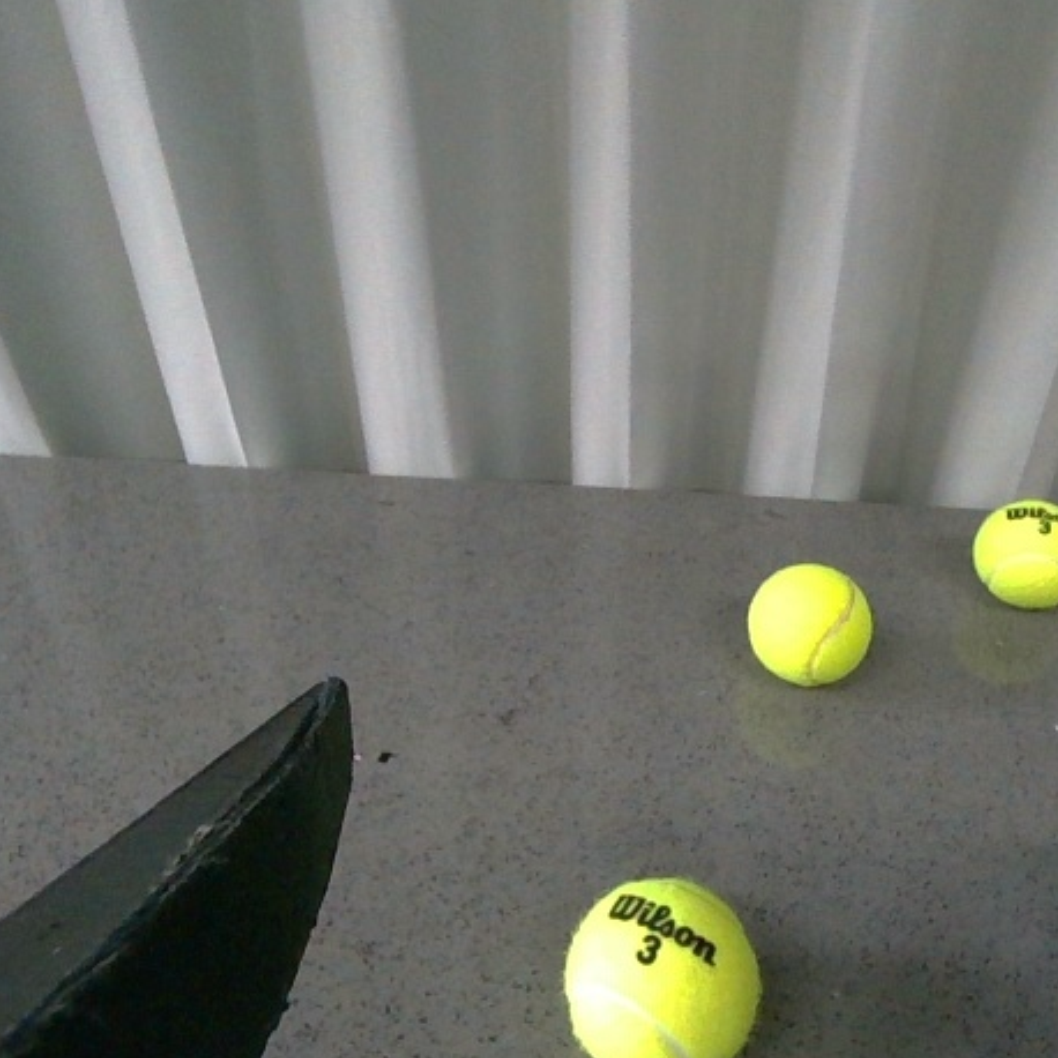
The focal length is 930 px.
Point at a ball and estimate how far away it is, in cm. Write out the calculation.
Pixel: (661, 975)
Endpoints: (564, 972), (758, 972)
Span in pixels = 758 − 564 = 194 px
Physical span ≈ 6.7 cm
Depth = focal length × physical span ÷ span in pixels = 930 × 6.7 ÷ 194 = 32.1 cm
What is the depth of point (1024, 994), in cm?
35.6
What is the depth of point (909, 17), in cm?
51.1
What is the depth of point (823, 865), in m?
0.406
